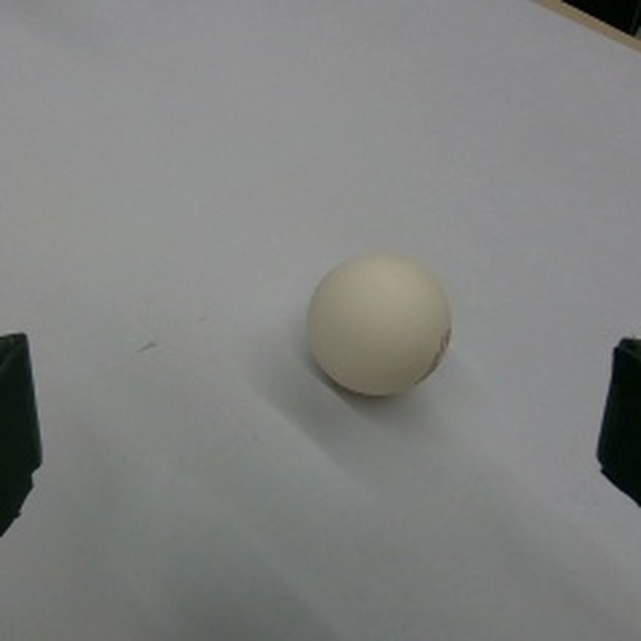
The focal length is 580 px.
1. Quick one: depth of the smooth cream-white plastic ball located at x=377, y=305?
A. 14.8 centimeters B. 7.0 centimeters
A. 14.8 centimeters
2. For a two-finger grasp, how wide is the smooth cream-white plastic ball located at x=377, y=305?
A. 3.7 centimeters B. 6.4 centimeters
A. 3.7 centimeters
